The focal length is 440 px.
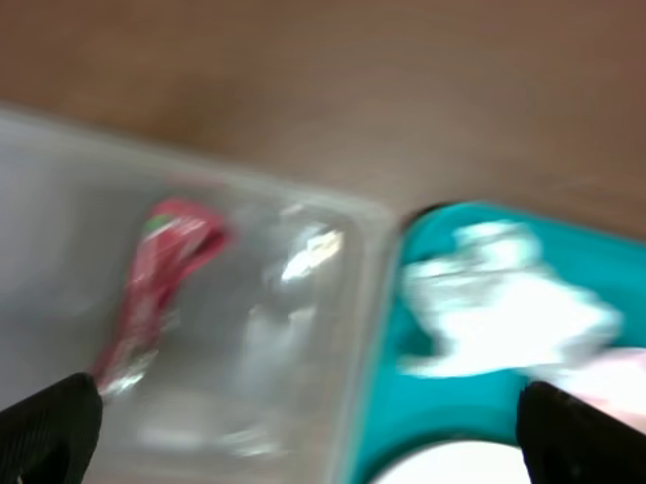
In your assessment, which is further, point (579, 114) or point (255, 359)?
point (579, 114)

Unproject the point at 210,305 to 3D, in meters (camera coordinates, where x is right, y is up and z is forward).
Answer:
(-0.073, -0.042, 0.284)

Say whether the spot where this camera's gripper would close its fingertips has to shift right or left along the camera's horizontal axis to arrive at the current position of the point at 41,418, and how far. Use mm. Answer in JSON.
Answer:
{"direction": "left", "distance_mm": 45}

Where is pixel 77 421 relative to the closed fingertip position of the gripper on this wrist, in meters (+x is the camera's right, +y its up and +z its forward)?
(-0.045, -0.002, -0.011)

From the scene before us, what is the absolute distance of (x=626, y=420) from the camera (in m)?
0.301

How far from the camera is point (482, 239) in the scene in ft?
0.997

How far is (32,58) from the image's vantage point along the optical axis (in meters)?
0.260

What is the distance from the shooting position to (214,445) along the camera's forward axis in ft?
0.949

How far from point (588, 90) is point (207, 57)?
27.5cm

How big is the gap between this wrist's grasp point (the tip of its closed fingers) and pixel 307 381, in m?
0.212

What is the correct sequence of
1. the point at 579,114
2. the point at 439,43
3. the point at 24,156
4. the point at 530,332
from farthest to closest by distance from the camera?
the point at 579,114, the point at 439,43, the point at 530,332, the point at 24,156

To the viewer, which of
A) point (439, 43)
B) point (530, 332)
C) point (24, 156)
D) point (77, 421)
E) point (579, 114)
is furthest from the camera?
point (579, 114)

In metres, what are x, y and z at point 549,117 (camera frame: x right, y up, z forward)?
(0.165, 0.091, 0.322)

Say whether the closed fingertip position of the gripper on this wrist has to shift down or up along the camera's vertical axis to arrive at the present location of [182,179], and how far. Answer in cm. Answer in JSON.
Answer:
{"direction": "up", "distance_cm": 7.4}

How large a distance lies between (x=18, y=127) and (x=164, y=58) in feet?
0.319

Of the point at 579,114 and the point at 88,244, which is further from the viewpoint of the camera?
the point at 579,114

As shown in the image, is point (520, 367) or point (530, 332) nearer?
point (530, 332)

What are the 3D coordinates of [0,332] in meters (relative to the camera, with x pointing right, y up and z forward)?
(-0.199, -0.056, 0.261)

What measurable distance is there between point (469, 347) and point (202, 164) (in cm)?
20.4

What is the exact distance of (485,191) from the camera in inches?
12.42

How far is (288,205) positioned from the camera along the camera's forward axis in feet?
0.943

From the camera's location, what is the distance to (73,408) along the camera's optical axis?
0.273 feet

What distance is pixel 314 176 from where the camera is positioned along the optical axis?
294mm

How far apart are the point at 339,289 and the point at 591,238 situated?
7.49 inches

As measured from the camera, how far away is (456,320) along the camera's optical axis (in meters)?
0.271

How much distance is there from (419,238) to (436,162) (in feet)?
0.185
